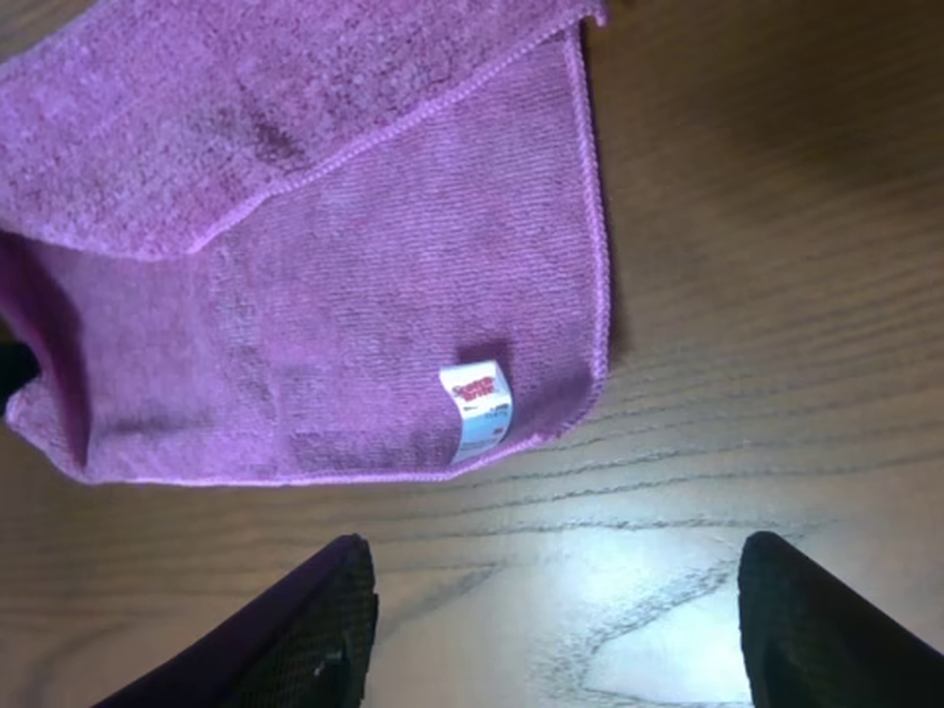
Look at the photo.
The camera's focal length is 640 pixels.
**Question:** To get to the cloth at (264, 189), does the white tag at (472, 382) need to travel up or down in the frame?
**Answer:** Up.

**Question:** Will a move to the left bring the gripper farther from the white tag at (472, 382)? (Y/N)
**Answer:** N.

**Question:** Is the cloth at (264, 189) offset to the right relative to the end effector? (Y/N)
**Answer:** N.

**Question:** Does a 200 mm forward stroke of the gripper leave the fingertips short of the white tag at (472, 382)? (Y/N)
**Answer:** N.

